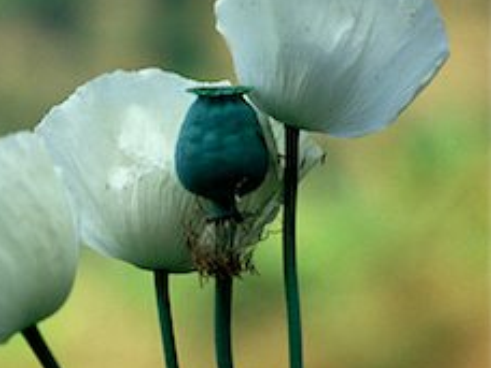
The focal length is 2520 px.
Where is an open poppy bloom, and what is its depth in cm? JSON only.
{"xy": [143, 171], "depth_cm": 97.2}
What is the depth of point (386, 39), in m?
0.962
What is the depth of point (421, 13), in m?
0.958
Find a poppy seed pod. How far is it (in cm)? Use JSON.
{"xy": [220, 149], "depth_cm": 92.4}
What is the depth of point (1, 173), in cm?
94.4
